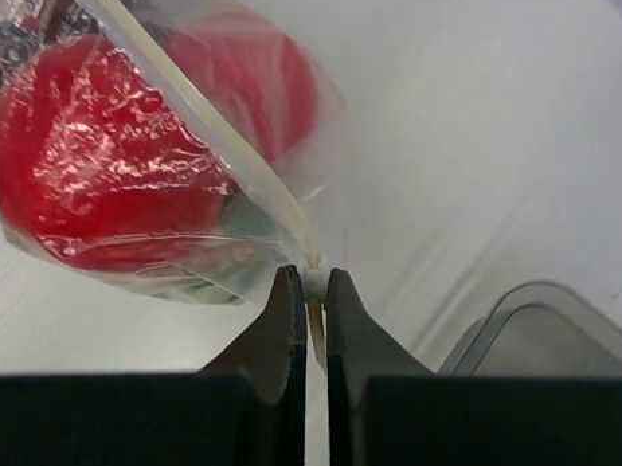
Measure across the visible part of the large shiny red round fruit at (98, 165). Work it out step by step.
True size ≈ 5.6 cm
Edges: (22, 233), (166, 106)
Size in the image = √((166 − 22)² + (233 − 106)²) = 192 px
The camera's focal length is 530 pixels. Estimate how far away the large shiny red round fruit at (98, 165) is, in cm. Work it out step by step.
Depth = focal length × true size / size in the image = 530 × 5.6 / 192 = 15.5 cm
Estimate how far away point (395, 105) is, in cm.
43.9
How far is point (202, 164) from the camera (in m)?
0.158
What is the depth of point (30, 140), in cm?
15.1
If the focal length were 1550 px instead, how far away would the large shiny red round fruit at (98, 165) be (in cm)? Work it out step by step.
Depth = focal length × true size / size in the image = 1550 × 5.6 / 192 = 45.2 cm
